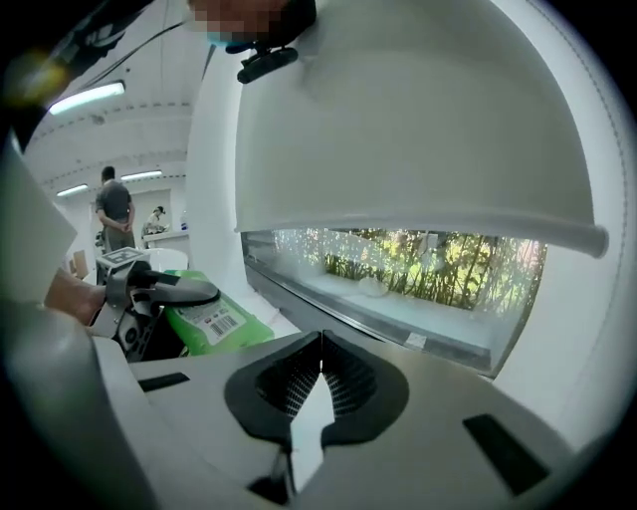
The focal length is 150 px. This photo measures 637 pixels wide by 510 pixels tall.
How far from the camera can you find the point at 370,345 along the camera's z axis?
79 mm

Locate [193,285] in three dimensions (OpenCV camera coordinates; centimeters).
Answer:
(-15.1, 3.7, 14.9)

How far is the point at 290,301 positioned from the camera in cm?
49.8

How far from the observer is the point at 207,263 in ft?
1.781

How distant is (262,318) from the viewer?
1.530 feet

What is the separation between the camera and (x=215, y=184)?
0.509 meters

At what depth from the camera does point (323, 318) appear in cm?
38.9

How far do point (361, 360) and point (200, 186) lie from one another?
72.2 centimetres

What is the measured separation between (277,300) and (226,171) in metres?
0.565

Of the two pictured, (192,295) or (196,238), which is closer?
(192,295)

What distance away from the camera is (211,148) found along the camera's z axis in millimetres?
465

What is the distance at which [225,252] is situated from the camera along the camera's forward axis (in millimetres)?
582

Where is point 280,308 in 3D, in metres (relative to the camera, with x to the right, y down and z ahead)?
(-0.136, 0.186, 0.502)

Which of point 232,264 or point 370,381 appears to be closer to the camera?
point 370,381

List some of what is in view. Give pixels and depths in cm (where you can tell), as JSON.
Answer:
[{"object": "bottle", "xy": [214, 324], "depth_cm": 13.6}, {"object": "person", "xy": [112, 204]}]

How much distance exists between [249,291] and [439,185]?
2.494ft

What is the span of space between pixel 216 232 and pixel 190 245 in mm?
119

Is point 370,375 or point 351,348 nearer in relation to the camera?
point 370,375
